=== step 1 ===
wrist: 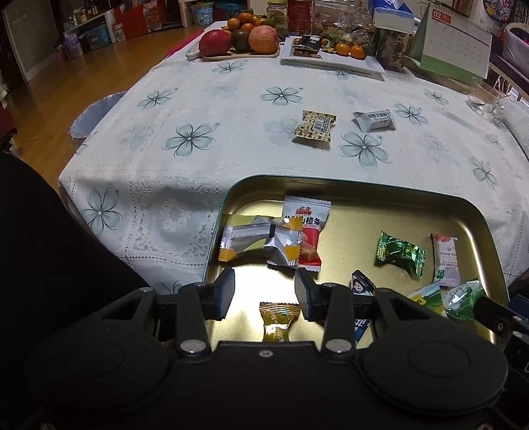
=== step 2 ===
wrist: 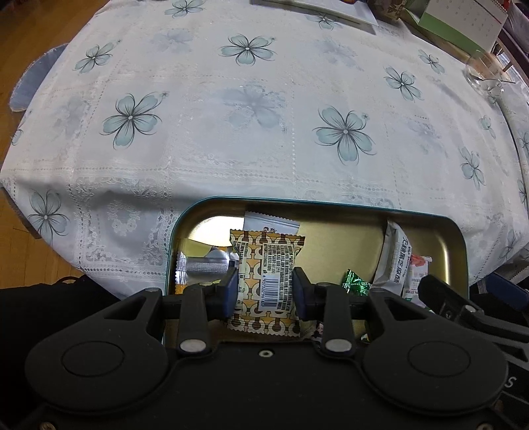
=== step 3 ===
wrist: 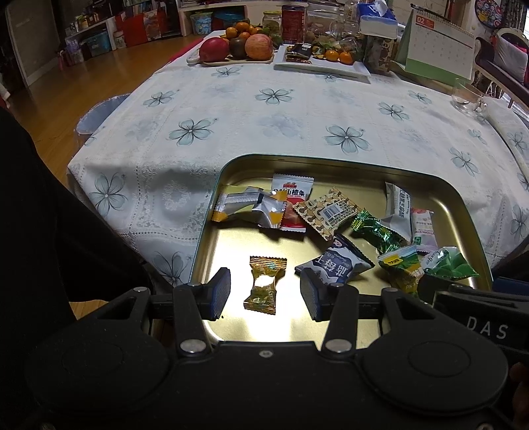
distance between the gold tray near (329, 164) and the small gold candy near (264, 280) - 0.15m.
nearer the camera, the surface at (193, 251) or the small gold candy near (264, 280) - The small gold candy near (264, 280).
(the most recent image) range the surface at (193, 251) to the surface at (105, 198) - 0.19m.
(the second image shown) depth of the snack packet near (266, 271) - 0.15m.
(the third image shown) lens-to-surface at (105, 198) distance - 0.34m.
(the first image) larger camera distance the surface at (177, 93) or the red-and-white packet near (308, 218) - The surface at (177, 93).
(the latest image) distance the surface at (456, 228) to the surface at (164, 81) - 0.68m.
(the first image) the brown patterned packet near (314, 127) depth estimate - 0.32m.
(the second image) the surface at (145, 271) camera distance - 0.25m.
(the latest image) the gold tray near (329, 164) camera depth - 0.28m.
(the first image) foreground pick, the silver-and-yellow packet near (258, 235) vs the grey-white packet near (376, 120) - The silver-and-yellow packet.
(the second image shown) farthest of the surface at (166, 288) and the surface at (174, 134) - The surface at (174, 134).
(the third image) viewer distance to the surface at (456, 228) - 0.25m.
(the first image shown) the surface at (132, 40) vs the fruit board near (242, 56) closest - The fruit board near (242, 56).
